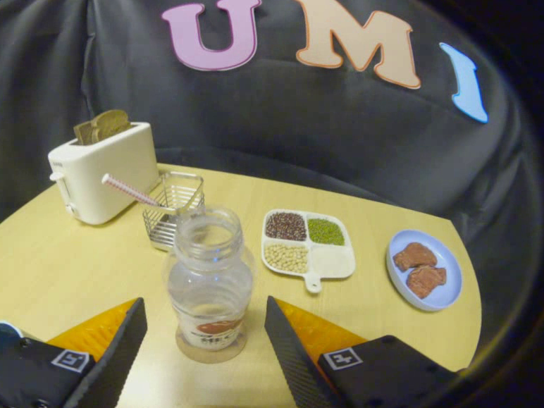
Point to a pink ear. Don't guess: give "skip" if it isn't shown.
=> skip
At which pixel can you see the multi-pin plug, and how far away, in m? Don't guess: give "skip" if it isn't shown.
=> skip
